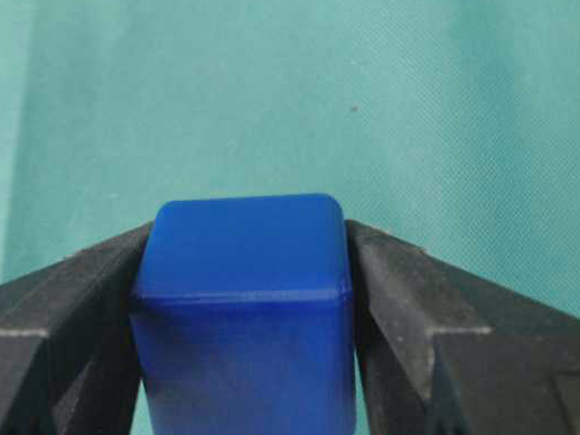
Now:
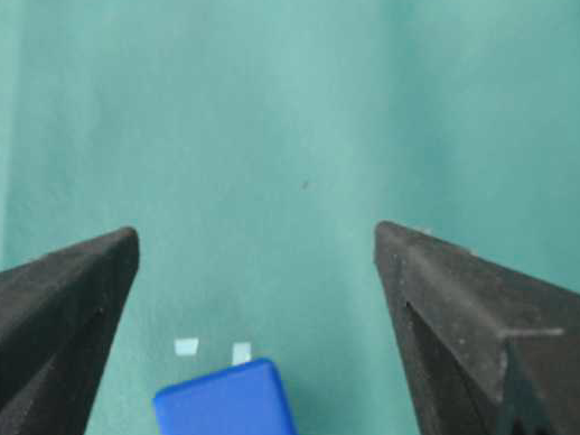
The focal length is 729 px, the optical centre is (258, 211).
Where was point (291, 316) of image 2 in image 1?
hidden
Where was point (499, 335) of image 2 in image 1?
on the gripper
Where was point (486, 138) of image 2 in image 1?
[552, 67]
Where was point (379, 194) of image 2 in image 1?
[433, 123]
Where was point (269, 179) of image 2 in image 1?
[315, 103]
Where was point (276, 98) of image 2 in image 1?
[325, 16]
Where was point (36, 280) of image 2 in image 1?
on the gripper
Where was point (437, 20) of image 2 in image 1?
out of view
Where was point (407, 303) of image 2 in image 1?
on the gripper
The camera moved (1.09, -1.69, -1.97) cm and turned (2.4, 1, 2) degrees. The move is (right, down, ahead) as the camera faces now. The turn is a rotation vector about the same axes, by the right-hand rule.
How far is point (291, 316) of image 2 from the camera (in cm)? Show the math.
Same point in image 1: hidden, so can't triangulate
Estimated depth ≈ 28.2 cm
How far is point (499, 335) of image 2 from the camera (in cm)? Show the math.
Same point in image 1: it moves with the camera, so can't triangulate
Estimated depth ≈ 9.8 cm
